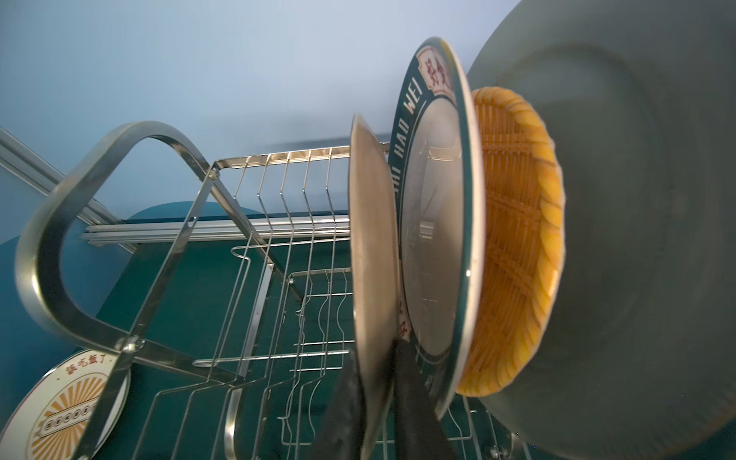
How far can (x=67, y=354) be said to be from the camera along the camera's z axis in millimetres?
510

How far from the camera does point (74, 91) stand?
0.39 m

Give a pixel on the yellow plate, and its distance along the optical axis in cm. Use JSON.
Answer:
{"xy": [518, 246], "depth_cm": 11.3}

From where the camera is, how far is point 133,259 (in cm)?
64.2

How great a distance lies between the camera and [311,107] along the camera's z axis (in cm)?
39.9

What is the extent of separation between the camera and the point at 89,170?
0.530 feet

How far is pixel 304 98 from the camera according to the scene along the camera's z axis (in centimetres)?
39.0

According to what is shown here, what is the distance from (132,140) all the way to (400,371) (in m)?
0.23

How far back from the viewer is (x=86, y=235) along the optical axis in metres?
0.57

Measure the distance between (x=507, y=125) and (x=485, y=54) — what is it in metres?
0.09

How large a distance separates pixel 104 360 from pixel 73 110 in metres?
0.43

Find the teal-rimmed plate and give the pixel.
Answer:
(434, 219)

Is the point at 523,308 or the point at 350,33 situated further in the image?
the point at 350,33

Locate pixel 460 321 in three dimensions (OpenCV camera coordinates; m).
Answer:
(0.027, 0.030, 0.075)

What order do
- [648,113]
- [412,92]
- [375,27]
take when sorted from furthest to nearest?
[375,27] > [412,92] > [648,113]

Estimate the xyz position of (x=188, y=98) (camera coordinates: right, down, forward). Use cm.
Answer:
(-28.0, -16.2, 39.7)

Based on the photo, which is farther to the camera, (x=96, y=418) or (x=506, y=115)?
(x=96, y=418)

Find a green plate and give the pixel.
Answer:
(637,239)

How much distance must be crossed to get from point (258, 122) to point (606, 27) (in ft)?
1.40

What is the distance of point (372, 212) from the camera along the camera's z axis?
0.284 ft
